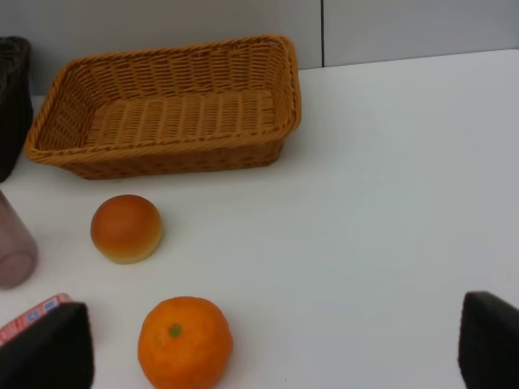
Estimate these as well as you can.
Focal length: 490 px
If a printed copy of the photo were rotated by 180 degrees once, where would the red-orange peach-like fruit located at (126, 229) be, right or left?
Right.
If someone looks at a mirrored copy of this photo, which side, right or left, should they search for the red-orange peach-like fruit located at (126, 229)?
Right.
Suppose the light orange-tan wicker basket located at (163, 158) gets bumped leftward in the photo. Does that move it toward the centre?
No.
